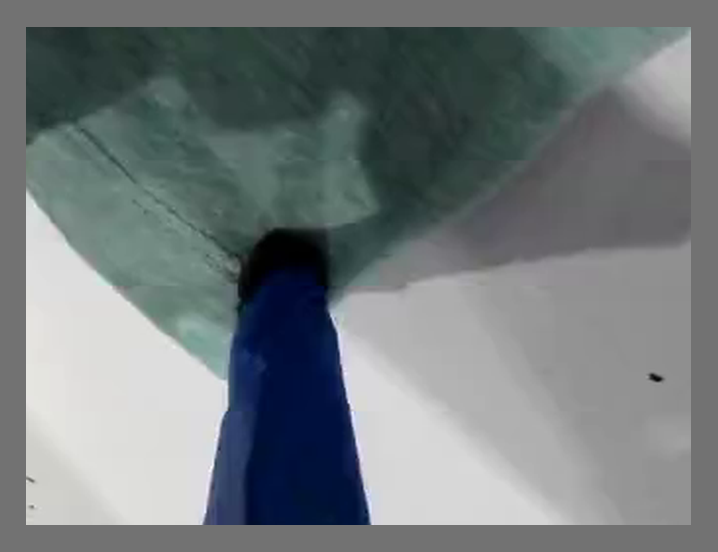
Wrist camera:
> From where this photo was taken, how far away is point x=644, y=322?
Looks like 141 mm.
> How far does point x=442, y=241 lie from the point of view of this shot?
145 mm, roughly.
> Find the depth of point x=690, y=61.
About 123 mm from the camera.
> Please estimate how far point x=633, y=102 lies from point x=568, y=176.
It comes to 13 mm.
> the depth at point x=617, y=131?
Point x=617, y=131 sits about 130 mm away.
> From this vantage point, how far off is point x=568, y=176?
Estimated at 135 mm.
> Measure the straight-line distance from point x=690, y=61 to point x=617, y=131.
Straight line: 12 mm.
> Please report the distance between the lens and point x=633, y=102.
Estimated at 128 mm.
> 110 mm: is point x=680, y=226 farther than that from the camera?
yes
